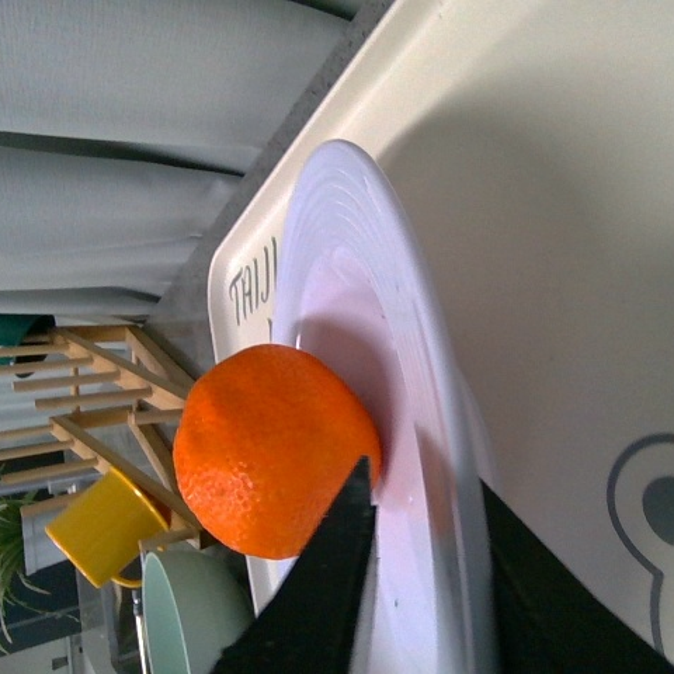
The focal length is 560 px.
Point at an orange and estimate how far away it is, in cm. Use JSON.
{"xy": [273, 434], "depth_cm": 15.7}
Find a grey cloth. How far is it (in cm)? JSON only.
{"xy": [27, 221], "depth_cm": 32.5}
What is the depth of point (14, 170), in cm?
30.3
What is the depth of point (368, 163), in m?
0.119
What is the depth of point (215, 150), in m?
0.328
